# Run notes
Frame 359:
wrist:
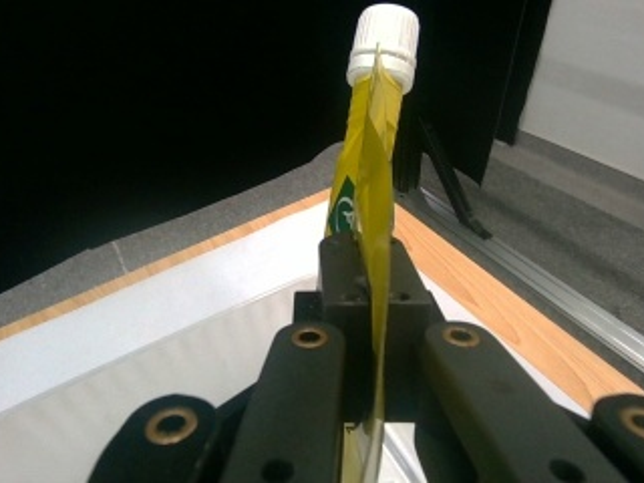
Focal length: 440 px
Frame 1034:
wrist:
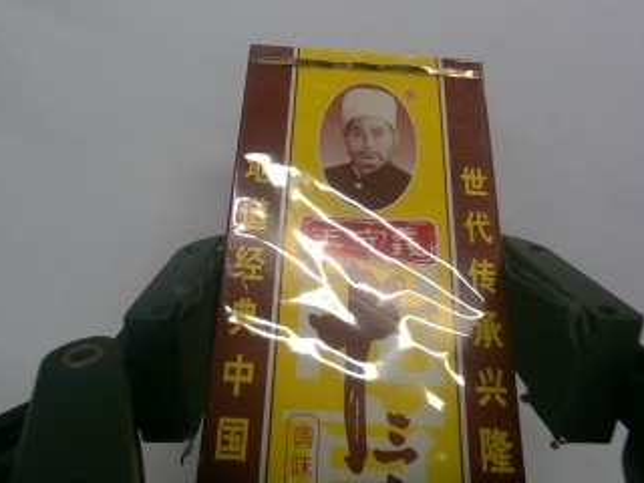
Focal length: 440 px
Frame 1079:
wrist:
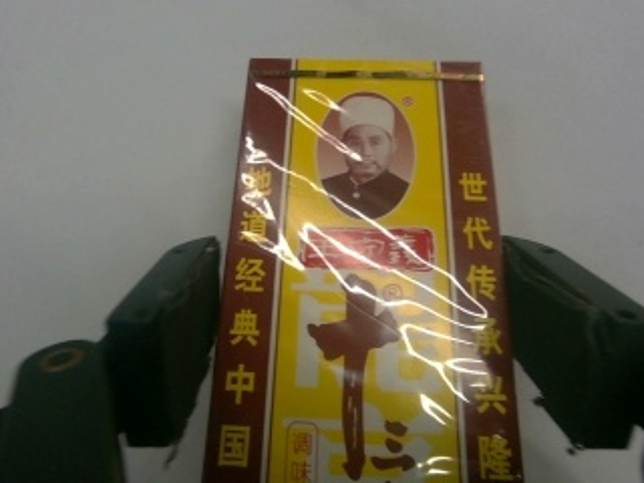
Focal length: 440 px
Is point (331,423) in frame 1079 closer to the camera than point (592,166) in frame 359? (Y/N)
Y.
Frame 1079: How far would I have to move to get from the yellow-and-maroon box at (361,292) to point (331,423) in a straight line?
~2.3 centimetres.
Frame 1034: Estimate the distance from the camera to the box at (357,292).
~8.0 centimetres.
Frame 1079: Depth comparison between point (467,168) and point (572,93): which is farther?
Point (572,93).
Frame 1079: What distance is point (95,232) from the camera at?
~12.3 centimetres.
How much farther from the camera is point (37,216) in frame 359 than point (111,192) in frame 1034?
96.9 centimetres.
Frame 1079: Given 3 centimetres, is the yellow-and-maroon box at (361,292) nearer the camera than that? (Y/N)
N.
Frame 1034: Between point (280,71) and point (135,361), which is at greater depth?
Point (280,71).
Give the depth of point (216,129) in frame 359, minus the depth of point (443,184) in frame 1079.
116.9 centimetres.
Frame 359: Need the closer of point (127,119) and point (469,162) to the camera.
Point (127,119).
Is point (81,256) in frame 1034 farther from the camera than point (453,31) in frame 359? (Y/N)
N.
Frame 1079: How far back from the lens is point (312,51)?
~14.2 centimetres.
